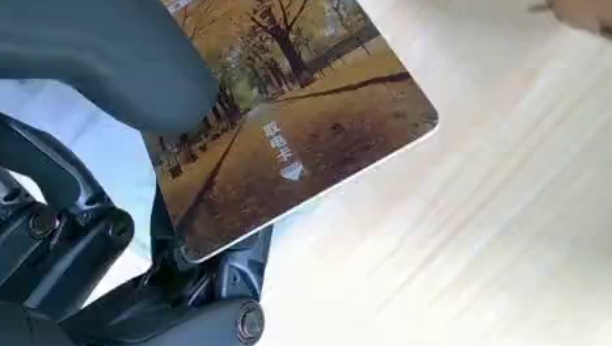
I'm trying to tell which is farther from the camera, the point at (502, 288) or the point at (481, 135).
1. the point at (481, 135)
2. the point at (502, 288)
2
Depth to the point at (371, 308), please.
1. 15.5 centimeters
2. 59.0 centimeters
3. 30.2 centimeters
3
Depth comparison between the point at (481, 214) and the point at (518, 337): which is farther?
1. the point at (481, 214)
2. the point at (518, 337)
2
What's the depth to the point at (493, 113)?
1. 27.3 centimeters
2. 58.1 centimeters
1
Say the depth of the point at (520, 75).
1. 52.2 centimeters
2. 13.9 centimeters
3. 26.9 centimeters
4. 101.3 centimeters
3
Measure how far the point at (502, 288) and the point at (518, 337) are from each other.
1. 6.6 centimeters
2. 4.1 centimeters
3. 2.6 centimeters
2
